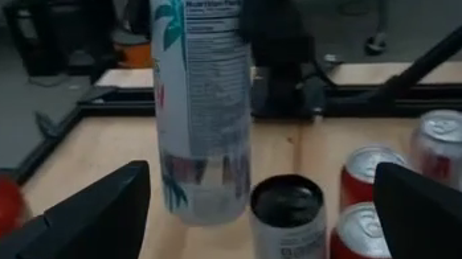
In this photo, would you say the black-topped can at column 286, row 198 is down or up from the white can at column 201, row 52?
Answer: Down
What direction should the gripper shift laterally to get farther from the white can at column 201, row 52?
Answer: Right
Quick one: in the image, is the black-topped can at column 286, row 198 right of the white can at column 201, row 52 or left of it?
Answer: Right
